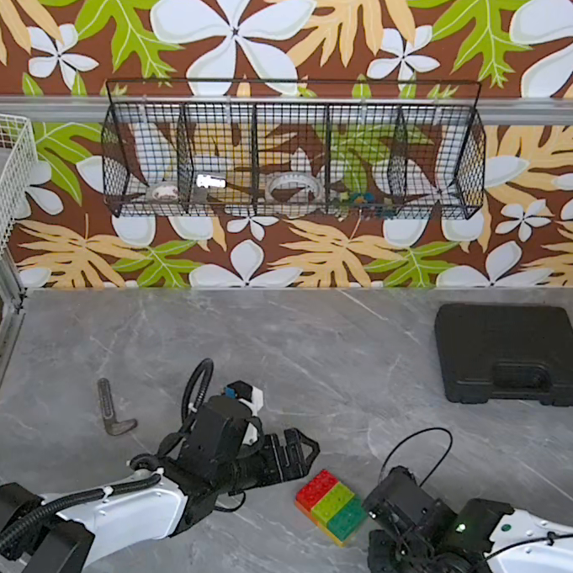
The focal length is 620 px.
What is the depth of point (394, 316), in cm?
120.6
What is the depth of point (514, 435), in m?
1.033
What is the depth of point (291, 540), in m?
0.914
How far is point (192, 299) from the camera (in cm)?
122.6
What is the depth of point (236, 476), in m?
0.777
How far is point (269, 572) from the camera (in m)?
0.883
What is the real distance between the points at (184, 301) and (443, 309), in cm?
49.8
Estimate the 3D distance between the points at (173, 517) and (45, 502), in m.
0.162
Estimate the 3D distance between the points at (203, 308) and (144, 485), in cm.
61.3
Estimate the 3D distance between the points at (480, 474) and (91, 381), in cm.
68.1
